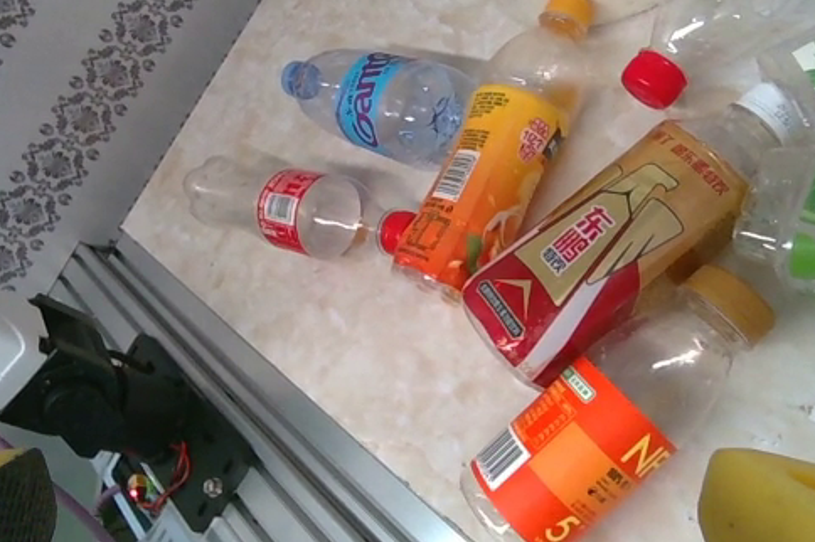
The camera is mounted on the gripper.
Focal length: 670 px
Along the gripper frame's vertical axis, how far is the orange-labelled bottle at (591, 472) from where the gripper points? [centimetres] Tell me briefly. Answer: It's 14.3 centimetres down in the gripper's frame.
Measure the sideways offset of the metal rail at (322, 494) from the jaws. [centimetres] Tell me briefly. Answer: Looks like 3.3 centimetres to the left.
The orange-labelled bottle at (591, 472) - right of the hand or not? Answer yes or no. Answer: yes
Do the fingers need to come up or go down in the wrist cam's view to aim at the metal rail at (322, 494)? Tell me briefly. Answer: In the picture, down.
